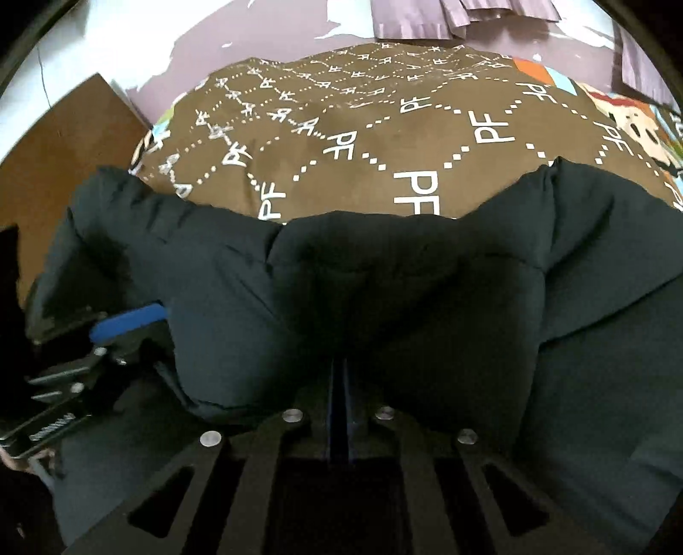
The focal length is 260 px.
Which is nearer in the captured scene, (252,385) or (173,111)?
(252,385)

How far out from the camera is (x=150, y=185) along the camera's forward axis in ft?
0.704

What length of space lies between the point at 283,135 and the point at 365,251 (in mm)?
180

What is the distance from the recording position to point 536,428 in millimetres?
74

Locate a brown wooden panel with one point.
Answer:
(56, 141)

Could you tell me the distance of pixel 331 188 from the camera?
6.33 inches

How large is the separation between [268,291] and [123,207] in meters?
0.149

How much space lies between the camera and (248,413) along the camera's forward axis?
100mm

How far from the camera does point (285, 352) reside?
10.7 centimetres

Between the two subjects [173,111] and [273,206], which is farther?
[173,111]

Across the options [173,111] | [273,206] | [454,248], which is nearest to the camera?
[454,248]

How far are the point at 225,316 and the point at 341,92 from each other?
15.78 inches

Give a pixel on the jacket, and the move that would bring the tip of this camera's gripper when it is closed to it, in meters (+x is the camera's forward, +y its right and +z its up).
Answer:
[384, 308], offset (-0.026, 0.018, 0.033)

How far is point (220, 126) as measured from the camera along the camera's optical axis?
338 millimetres

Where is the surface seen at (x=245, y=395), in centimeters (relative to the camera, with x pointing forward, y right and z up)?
(10.3, -3.9, -4.2)

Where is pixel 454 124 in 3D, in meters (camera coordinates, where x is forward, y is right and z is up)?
(0.134, 0.078, 0.115)

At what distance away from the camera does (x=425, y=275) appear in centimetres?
10.0

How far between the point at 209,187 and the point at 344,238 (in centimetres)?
15.0

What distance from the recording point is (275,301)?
0.107 m
